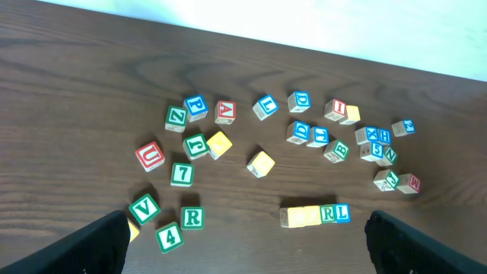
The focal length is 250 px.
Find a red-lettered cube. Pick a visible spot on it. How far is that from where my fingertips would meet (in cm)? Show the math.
Where the fingertips would meet: pixel (242, 224), depth ≈ 9.5 cm
Red-lettered cube: pixel (149, 154), depth ≈ 34.9 cm
Ahead = object depth - fingertip depth = 34.9 - 9.5 = 25.4 cm
Right of the fingertips ≈ -13.4 cm
Down from the fingertips ≈ -0.9 cm
Total distance = √(ahead² + right² + down²) = √(25.4² + (-13.4)² + (-0.9)²) = 28.7 cm
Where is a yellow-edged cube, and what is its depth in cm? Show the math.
Position in the image: (351, 119)
Opposite edges: (349, 105), (349, 124)
Size in the image = 124 - 105 = 19 px
Real size ≈ 3.8 cm
Depth = focal length × real size / size in the image = 250 × 3.8 / 19 = 50.0 cm
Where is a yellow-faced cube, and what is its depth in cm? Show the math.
Position in the image: (218, 143)
Opposite edges: (209, 152), (226, 137)
Size in the image = √((226 - 209)² + (152 - 137)²) = 23 px
Real size ≈ 3.6 cm
Depth = focal length × real size / size in the image = 250 × 3.6 / 23 = 39.1 cm
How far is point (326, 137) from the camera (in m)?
0.457
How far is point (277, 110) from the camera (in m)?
0.475
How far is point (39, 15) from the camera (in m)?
0.382
